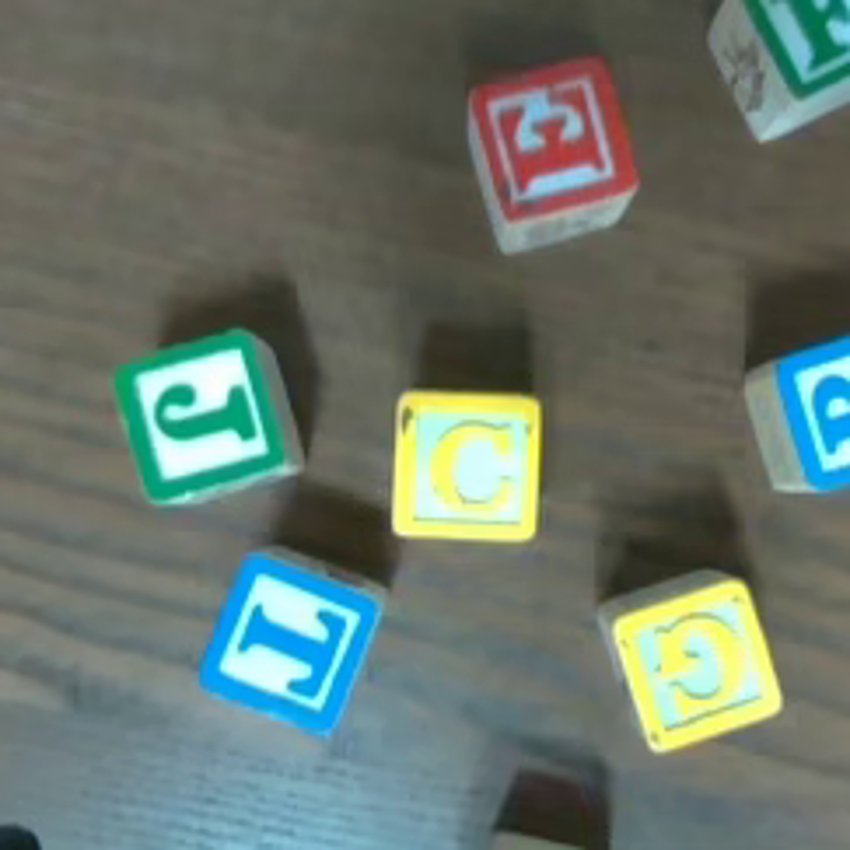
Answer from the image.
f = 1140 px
Q1. Coming at the blue-framed cube at (x=837, y=400) from the side opposite the yellow cube at (x=687, y=645): is that the left or right in the camera image?
A1. Right

Q2. Which direction, right or left from the camera's perspective, does the blue-framed cube at (x=837, y=400) travel if someone pushes it directly away from the yellow cube at (x=687, y=645)?
A2. Right

